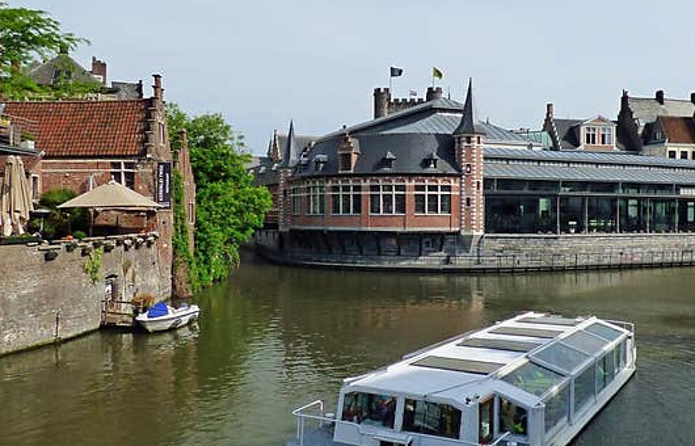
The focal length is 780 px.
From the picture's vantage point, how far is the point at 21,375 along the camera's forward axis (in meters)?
24.2

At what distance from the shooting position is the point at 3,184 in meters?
30.2

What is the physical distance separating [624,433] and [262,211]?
45.8 meters

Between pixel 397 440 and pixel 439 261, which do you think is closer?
pixel 397 440

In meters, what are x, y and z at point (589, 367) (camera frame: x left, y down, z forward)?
(-6.00, 3.59, 18.84)

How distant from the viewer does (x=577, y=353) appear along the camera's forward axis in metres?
19.4

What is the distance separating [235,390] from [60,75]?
151 feet

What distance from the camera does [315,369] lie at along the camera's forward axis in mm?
25210

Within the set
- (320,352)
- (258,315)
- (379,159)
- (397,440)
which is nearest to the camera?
(397,440)

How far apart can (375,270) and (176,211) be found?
2194cm

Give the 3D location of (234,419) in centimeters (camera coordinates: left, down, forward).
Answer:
(279, 486, 1949)

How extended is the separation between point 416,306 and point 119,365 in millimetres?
18886

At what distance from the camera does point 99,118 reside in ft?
134

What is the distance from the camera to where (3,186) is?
1184 inches

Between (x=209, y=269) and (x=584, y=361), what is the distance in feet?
110

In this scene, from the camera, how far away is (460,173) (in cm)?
6249

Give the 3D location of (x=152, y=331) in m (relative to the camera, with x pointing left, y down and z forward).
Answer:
(7.66, 4.30, 31.66)

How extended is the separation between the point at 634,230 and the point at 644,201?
3176 mm

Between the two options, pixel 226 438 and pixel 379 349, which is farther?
pixel 379 349

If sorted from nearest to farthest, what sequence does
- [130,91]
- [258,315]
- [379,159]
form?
[258,315] < [379,159] < [130,91]

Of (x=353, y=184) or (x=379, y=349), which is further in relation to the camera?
(x=353, y=184)

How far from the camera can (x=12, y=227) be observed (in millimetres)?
30614

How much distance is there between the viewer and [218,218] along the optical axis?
2018 inches
